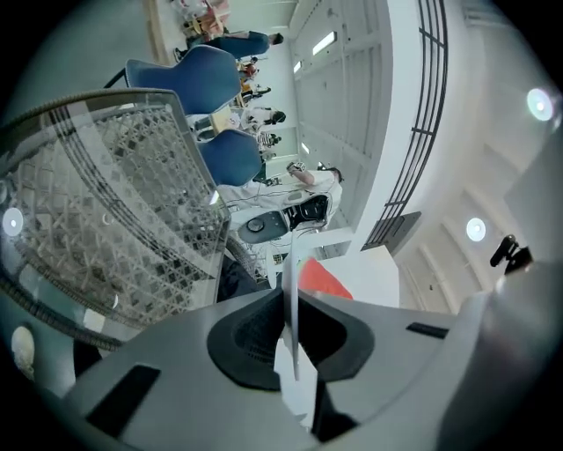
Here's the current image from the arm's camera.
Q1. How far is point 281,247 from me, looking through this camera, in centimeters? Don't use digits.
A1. two hundred eighty-seven centimetres

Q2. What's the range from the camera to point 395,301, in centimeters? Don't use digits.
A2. two hundred thirty-three centimetres

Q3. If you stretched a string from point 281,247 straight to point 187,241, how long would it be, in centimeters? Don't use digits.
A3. two hundred fifty-seven centimetres

